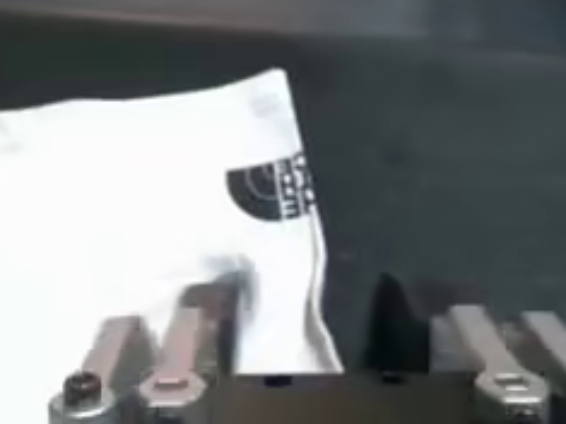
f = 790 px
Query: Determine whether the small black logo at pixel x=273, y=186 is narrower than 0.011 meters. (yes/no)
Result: no
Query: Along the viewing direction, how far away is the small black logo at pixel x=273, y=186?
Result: Estimated at 25.8 centimeters.
